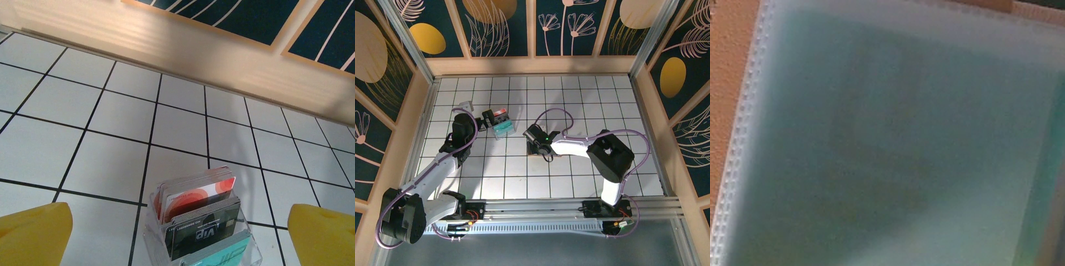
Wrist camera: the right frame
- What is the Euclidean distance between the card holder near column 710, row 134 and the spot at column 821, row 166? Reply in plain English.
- I'd say 24mm.
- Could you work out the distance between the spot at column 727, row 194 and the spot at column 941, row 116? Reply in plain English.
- Approximately 43mm.
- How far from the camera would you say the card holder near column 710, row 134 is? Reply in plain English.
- That's 100mm.
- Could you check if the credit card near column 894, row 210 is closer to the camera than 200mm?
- yes
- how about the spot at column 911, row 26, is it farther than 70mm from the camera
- yes
